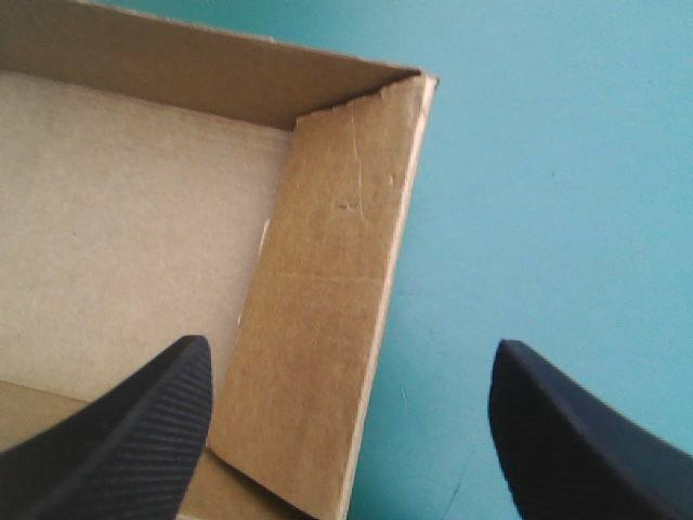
Estimate how far point <157, 281> lies from point <656, 285> in the physical scene. I need it in inches. Leave out the unit. Answer: 11.3
If I drew a straight line from point <610, 431> to point <79, 459>, how long would it be in inches? Leave out the unit. Answer: 3.0
Please report the distance between the lens and point <51, 360>. I need it in inches. Leave out the unit. Answer: 11.8
Is point <116, 333> less than 7.5 inches away from where the picture was taken? Write 1 for yes and 0 for no. Answer: 0
Report the depth value at point <79, 459>. I need it in inches. Leave out the unit. Answer: 2.8
What distance separates point <116, 333> from point <51, 360> in inches? Leave out the unit. Answer: 1.5
Which is closer to the camera if you compare point <322, 16> and point <610, 431>? Answer: point <610, 431>
What's the range from the camera to point <157, 281> in inches? Leave out the unit. Answer: 12.1
